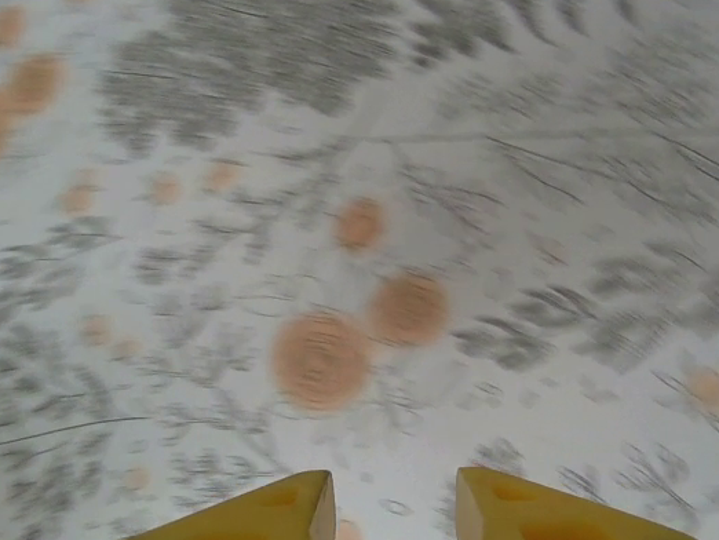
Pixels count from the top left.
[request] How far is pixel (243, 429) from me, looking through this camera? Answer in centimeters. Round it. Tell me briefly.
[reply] The estimated depth of pixel (243, 429) from the camera is 22 cm.
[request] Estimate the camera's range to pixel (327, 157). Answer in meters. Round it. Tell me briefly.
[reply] The range from the camera to pixel (327, 157) is 0.22 m.
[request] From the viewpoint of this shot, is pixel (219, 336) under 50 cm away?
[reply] Yes
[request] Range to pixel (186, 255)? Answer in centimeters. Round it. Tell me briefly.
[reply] The camera is separated from pixel (186, 255) by 24 cm.
